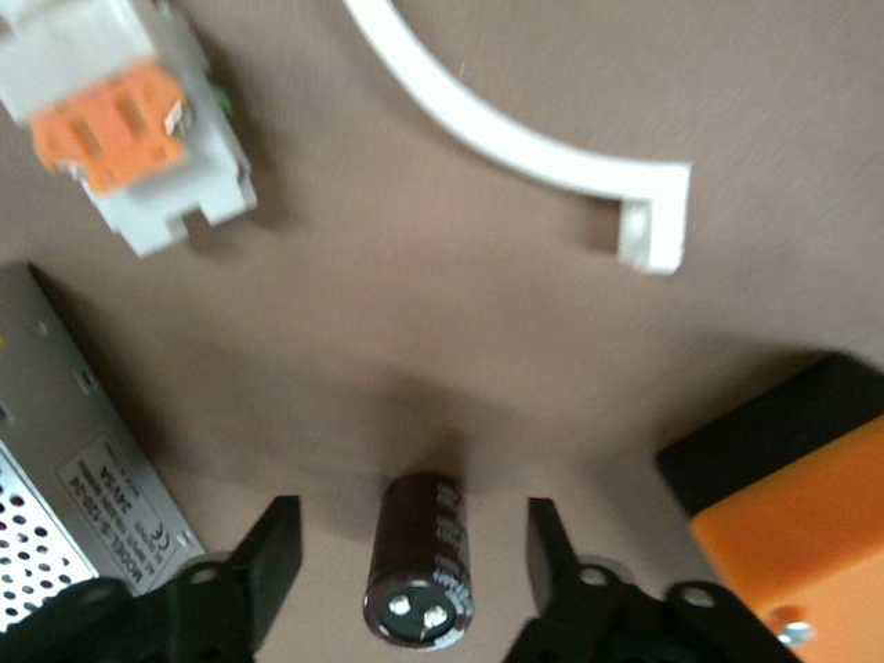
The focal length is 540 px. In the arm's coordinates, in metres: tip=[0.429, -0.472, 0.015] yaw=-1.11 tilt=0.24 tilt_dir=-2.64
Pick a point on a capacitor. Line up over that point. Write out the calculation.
Capacitor: pixel (420, 561)
Where the gripper would land: (412, 539)
Error right in the image ≈ 0.004 m
Error up in the image ≈ 0.010 m (measured parallel to the ground, though from here the point appears below the landing spot)
Image right, in the arm's axes = (cos(yaw), sin(yaw)) = (cos(-1.11), sin(-1.11)) = (0.445, -0.896)
Image up, in the arm's axes = (-sin(yaw), cos(yaw)) = (0.896, 0.445)
Move = error right × image right + error up × image up = 0.004 × (0.445, -0.896) + 0.010 × (0.896, 0.445) = (0.011, 0.001) m
New position = tip + move = (0.429, -0.472) + (0.011, 0.001) = (0.440, -0.471) m
Distance to move = √(0.011² + 0.001²) = 0.011 m
Lined up already (within 0.02 m)? 0.011 < 0.02, so yes
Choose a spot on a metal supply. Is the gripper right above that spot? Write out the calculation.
Metal supply: pixel (69, 511)
Where the gripper would land: (412, 539)
Error right in the image ≈ -0.089 m
Error up in the image ≈ 0.025 m
Image right, in the arm's axes = (cos(yaw), sin(yaw)) = (cos(-1.11), sin(-1.11)) = (0.445, -0.896)
Image up, in the arm's axes = (-sin(yaw), cos(yaw)) = (0.896, 0.445)
Move = error right × image right + error up × image up = -0.089 × (0.445, -0.896) + 0.025 × (0.896, 0.445) = (-0.017, 0.091) m
New position = tip + move = (0.429, -0.472) + (-0.017, 0.091) = (0.412, -0.381) m
Distance to move = √((-0.017)² + 0.091²) = 0.093 m
Lined up (within 0.02 m)? 0.093 ≥ 0.02, so no
